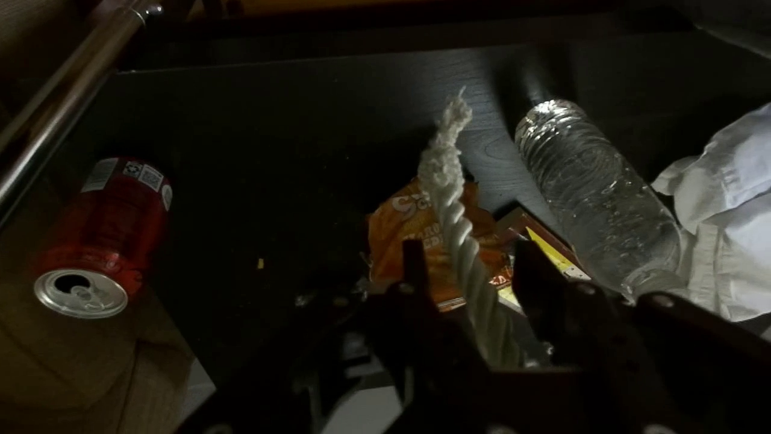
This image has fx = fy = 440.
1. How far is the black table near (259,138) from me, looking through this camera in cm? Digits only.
37
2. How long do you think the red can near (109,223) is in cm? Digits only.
12
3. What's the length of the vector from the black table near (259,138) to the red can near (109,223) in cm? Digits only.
13
